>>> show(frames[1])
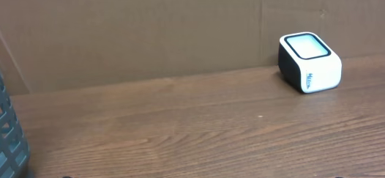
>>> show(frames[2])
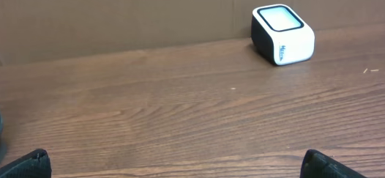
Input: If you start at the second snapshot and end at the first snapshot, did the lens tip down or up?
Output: up
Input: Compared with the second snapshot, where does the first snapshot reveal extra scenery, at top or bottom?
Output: top
